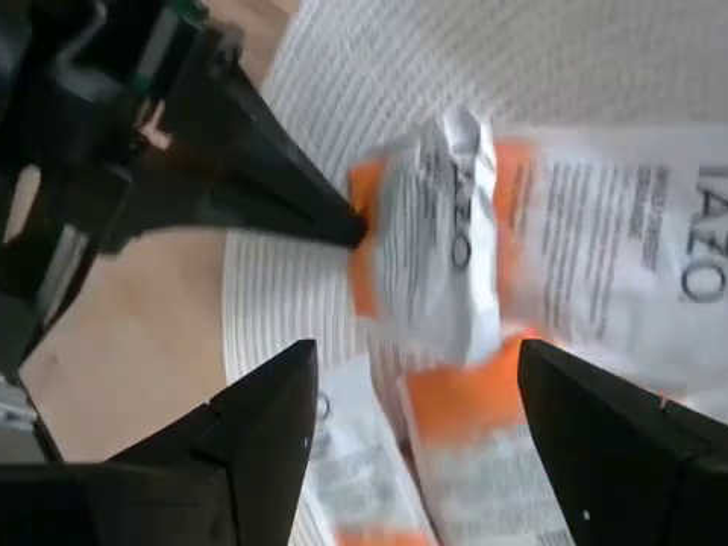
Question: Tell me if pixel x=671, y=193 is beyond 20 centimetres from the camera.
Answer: No

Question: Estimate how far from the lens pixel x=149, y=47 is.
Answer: Depth: 13.3 centimetres.

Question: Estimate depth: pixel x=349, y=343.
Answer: Roughly 18.0 centimetres.

